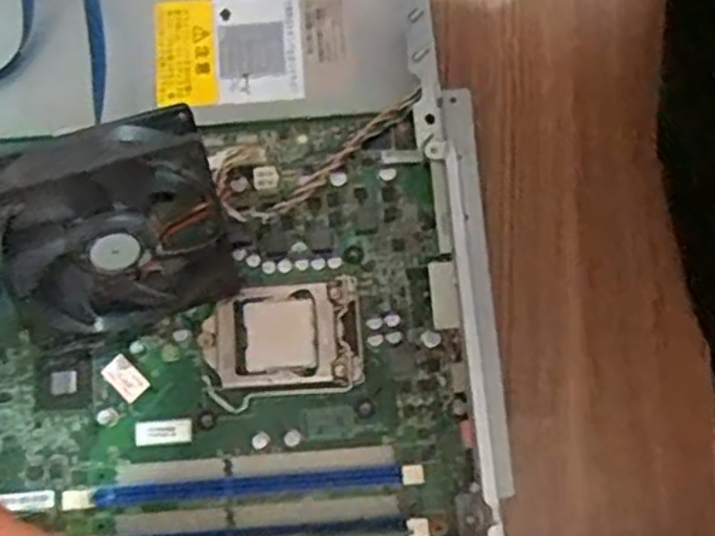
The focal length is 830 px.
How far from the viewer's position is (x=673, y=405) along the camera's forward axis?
39.2 cm

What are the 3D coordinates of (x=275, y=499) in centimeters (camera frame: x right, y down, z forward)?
(-3.6, 10.1, 36.5)

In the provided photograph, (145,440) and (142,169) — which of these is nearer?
(142,169)

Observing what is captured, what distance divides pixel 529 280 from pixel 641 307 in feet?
0.187

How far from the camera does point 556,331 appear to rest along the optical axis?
392 mm

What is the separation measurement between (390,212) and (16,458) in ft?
0.660

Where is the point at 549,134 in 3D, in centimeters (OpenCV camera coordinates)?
(9.5, -6.6, 41.3)

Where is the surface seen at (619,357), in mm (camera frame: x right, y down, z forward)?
(123, 42, 395)

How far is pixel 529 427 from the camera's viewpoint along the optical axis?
38.1 centimetres

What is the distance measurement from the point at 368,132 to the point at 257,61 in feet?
0.238

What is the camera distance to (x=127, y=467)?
368 millimetres

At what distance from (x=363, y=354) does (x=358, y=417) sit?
2.8cm

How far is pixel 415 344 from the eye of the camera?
381 mm

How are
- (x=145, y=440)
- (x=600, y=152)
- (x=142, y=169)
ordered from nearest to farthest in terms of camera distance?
(x=142, y=169) < (x=145, y=440) < (x=600, y=152)

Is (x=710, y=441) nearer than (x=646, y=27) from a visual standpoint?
Yes

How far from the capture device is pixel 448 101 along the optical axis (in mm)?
382

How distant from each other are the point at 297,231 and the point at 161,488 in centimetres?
13.0

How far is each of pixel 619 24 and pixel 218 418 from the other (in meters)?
0.279

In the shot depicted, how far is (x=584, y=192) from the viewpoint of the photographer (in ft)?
1.339

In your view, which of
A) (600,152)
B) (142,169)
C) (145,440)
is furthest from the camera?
(600,152)

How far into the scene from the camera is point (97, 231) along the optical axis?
1.069 feet

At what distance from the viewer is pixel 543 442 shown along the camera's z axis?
380mm
